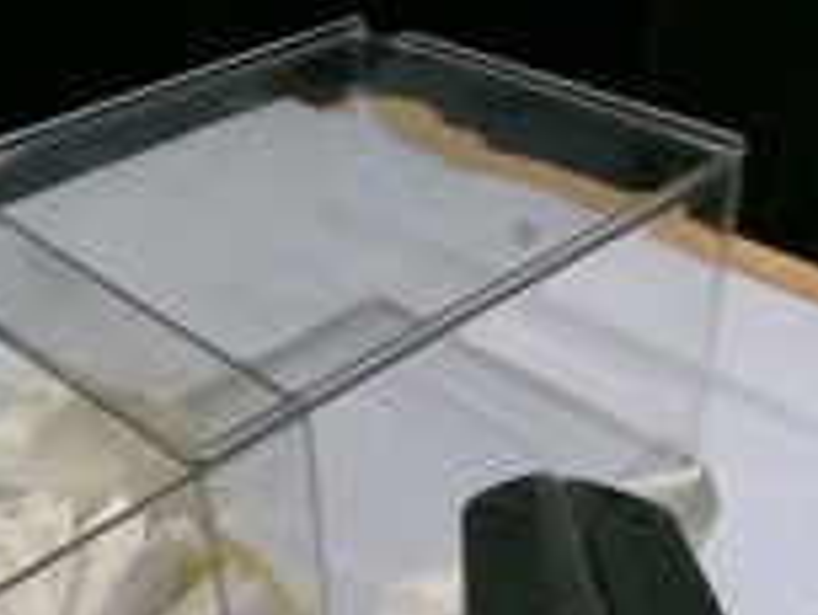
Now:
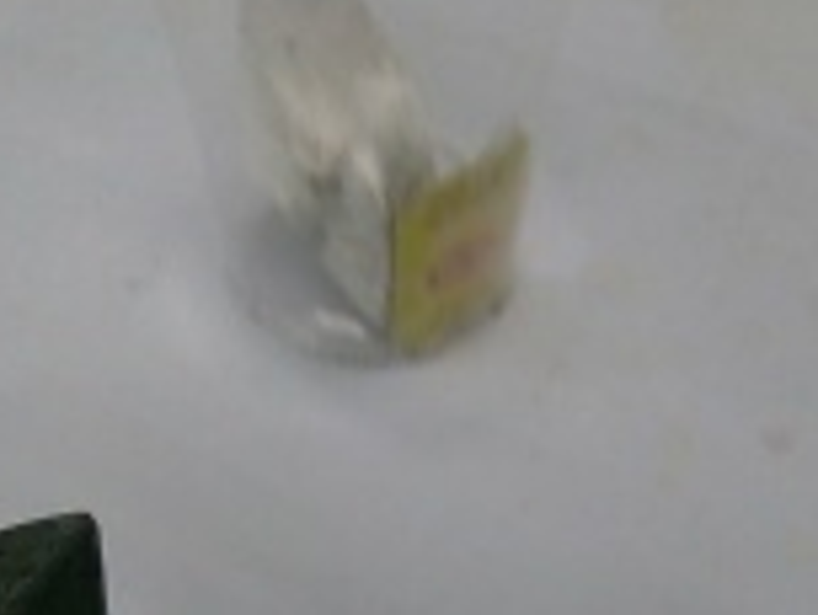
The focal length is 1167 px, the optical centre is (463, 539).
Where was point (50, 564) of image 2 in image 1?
on the gripper
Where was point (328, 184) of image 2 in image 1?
out of view
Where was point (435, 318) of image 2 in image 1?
out of view
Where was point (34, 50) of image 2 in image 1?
out of view
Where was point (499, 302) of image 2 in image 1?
out of view
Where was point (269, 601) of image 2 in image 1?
out of view
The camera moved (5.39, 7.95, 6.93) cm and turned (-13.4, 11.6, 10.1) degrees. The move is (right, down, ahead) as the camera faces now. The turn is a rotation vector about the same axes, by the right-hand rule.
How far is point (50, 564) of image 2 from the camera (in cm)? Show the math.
Match in image 1: it moves with the camera, so can't triangulate
Depth: about 8.1 cm
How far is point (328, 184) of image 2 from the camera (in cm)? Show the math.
Match in image 1: out of view, so can't triangulate
Depth: about 16.0 cm
